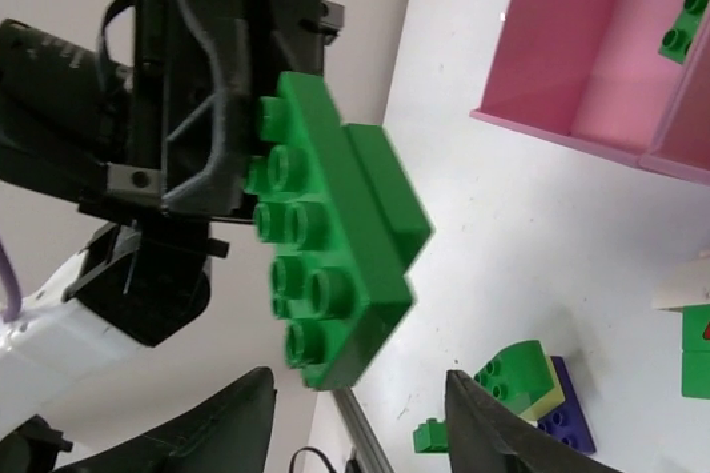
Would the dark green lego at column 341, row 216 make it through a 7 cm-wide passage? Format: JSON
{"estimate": true}
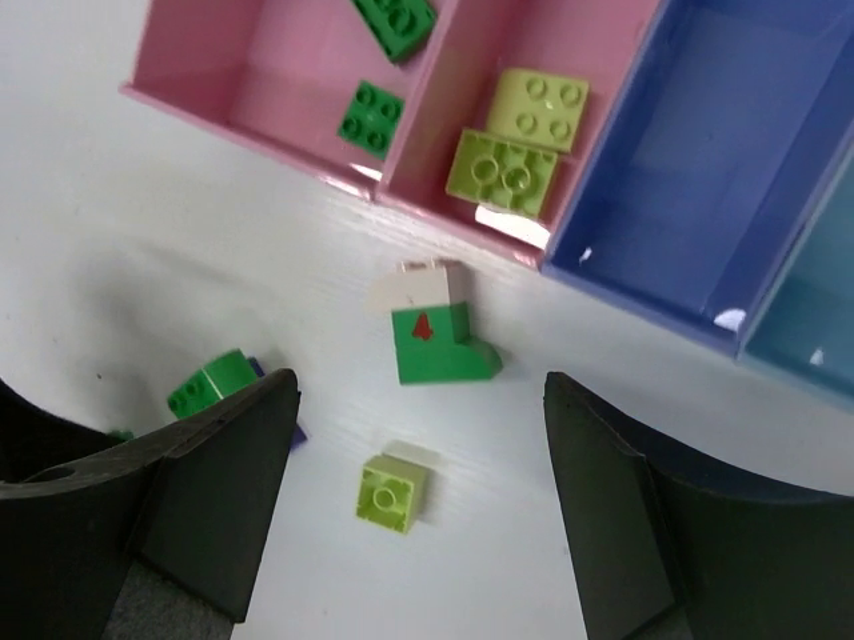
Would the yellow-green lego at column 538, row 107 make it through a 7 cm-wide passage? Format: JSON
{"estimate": true}
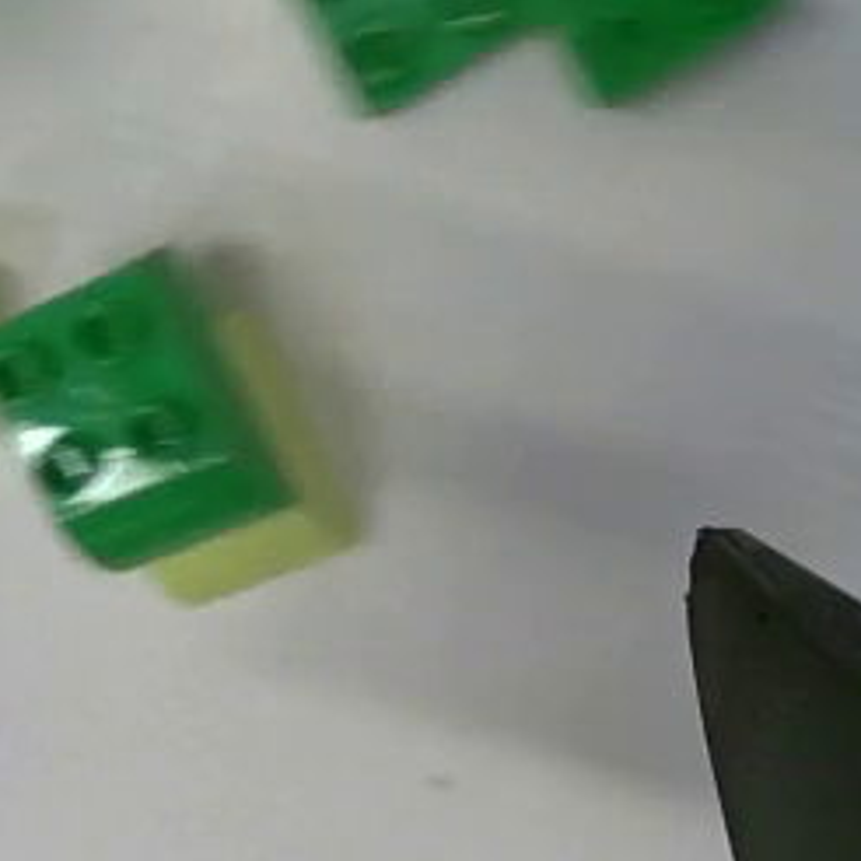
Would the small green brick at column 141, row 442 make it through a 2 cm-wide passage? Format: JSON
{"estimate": false}
